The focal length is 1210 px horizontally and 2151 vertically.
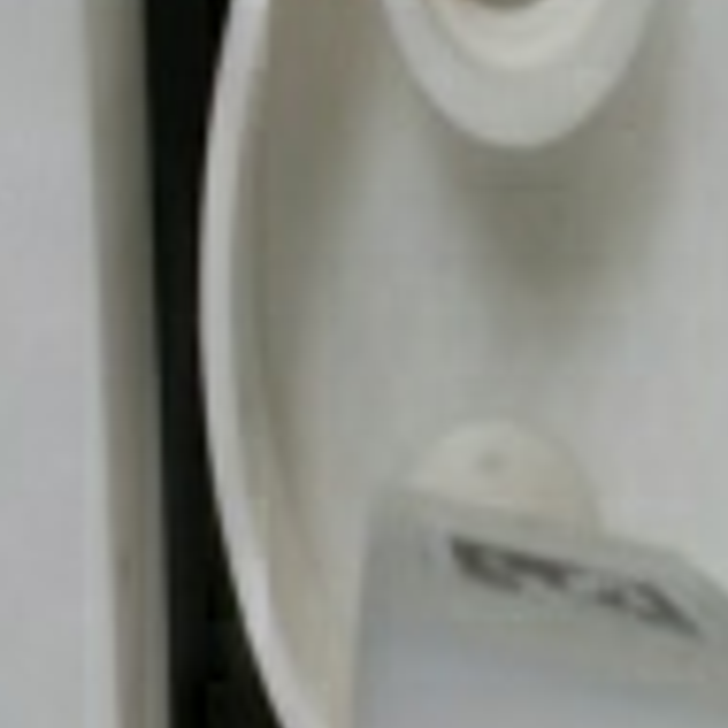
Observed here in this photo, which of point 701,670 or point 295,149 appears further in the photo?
point 295,149

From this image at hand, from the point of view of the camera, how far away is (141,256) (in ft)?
0.510

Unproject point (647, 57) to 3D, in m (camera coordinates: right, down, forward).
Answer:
(0.036, -0.022, 0.152)

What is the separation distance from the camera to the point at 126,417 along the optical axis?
14.6 cm

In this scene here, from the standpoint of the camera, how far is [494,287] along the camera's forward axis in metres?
0.157

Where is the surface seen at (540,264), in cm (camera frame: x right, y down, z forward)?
(2.3, -0.7, 15.7)

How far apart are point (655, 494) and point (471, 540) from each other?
52 millimetres

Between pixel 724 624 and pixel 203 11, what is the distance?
84 mm

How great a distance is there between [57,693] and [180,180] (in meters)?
0.041

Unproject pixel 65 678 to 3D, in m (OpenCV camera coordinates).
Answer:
(-0.034, 0.020, 0.141)

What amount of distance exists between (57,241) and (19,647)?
0.090 ft

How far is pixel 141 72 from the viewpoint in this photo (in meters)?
0.157

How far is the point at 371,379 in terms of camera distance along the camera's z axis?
159mm

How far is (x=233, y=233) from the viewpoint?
0.136m

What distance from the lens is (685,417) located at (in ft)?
0.520

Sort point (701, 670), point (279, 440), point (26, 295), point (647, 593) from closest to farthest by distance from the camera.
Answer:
1. point (701, 670)
2. point (647, 593)
3. point (26, 295)
4. point (279, 440)

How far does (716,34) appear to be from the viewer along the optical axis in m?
0.152

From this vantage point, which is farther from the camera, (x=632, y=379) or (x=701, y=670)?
(x=632, y=379)

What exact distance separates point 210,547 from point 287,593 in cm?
2.6

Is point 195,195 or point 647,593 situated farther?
point 195,195

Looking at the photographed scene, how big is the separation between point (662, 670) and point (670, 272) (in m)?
0.082

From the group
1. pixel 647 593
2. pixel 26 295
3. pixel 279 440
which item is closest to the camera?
pixel 647 593

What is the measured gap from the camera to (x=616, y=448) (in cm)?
16.0
